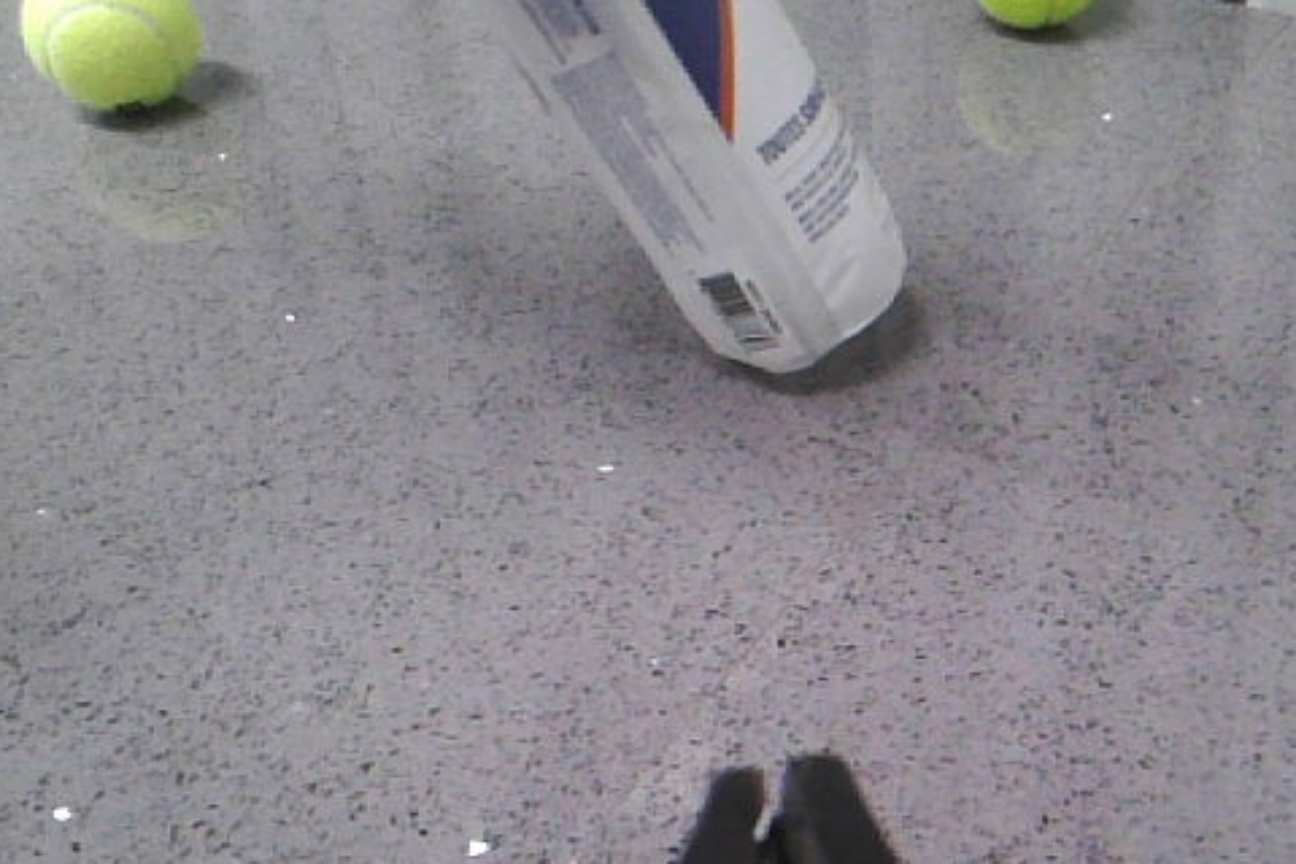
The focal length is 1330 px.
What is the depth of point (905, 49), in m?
0.611
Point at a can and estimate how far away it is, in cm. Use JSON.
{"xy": [706, 128], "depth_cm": 36.0}
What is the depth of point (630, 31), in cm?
34.1
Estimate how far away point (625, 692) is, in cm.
34.1
